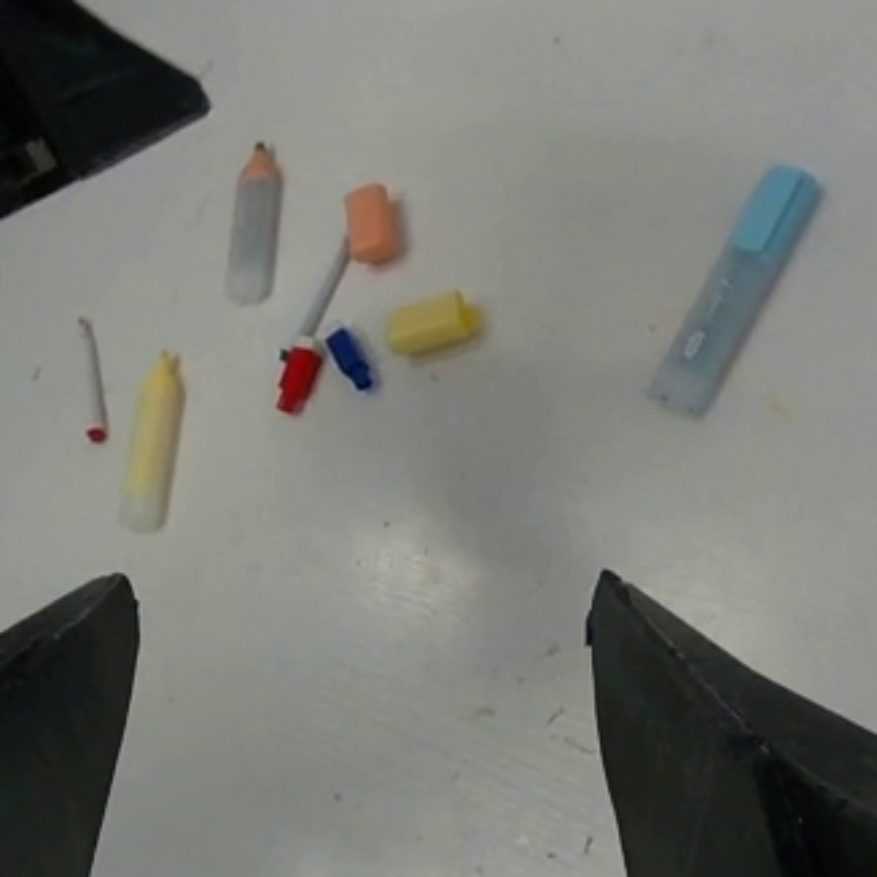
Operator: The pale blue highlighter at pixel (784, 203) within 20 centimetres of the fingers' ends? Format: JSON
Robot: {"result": false}
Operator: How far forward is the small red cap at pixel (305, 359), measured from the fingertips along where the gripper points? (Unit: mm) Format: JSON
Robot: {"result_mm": 314}
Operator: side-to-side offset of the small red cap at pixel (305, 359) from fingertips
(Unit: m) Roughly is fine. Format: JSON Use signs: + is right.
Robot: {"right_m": -0.04}
